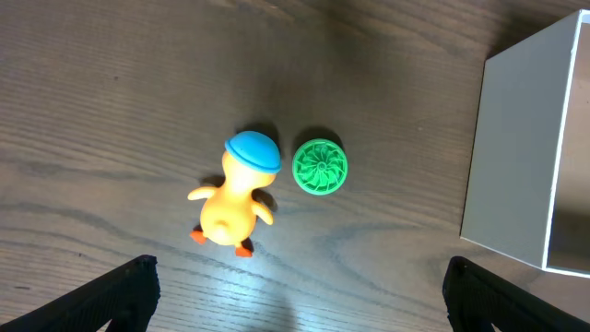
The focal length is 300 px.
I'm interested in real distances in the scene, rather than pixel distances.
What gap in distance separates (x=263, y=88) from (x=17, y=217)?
0.888 ft

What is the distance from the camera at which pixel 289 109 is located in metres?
0.301

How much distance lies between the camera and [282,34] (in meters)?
0.301

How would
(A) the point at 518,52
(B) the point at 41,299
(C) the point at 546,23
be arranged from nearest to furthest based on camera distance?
(A) the point at 518,52 < (B) the point at 41,299 < (C) the point at 546,23

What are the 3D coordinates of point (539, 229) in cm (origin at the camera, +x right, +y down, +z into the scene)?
(17.1, 4.4, 20.9)

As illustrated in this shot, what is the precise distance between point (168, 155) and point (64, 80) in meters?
0.125

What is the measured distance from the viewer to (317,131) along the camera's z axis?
30.2cm

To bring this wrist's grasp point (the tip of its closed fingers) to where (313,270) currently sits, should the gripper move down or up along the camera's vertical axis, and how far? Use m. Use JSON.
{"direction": "down", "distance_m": 0.071}

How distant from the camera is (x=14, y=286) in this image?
28.9 centimetres

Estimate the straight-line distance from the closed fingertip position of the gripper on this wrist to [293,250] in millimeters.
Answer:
211

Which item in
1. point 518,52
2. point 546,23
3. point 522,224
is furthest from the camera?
point 546,23

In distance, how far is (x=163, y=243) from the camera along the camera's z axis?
0.295 meters

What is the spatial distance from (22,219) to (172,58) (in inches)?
8.49

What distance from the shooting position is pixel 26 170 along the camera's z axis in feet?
0.952

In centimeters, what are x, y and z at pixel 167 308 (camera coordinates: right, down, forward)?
(-12.9, 14.1, 29.5)

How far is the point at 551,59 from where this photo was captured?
0.224 metres

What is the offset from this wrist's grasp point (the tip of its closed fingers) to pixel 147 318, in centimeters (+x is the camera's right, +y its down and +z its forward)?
(-4.5, 1.2, -0.5)

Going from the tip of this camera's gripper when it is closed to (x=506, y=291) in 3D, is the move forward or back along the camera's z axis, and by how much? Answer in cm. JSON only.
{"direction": "back", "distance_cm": 2.6}

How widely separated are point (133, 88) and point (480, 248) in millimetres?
389

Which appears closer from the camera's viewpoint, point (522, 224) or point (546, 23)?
point (522, 224)

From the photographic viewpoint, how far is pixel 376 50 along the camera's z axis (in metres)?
0.304

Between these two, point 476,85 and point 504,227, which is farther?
point 476,85

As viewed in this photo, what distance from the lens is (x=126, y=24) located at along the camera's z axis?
0.968 feet

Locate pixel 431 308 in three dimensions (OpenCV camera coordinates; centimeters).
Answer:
(13.9, 14.6, 30.6)

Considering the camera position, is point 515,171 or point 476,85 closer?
point 515,171

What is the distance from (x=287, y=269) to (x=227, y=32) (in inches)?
9.64

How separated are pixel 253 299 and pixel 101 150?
21.1 cm
